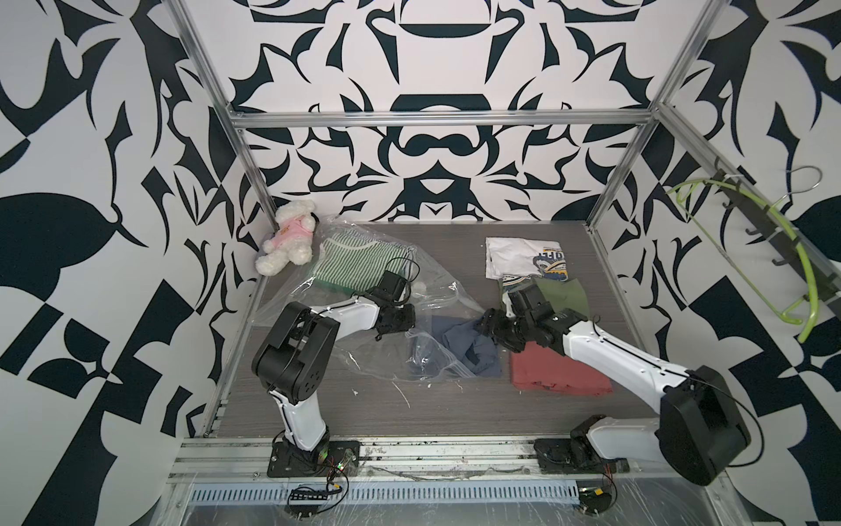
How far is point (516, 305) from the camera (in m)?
0.701
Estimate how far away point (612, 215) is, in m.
1.168
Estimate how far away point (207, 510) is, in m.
0.695
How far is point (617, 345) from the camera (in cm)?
53.4
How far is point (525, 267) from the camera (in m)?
1.074
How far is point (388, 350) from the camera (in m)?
0.883
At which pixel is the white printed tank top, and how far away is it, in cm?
(504, 256), 111.0 cm
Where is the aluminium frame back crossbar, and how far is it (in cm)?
(440, 118), 97.6 cm
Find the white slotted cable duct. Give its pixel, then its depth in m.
(521, 492), 0.717 m
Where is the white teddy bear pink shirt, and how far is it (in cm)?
(292, 241), 104.4 cm
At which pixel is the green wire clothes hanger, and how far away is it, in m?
(809, 332), 0.536 m
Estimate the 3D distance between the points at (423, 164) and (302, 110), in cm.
39.0
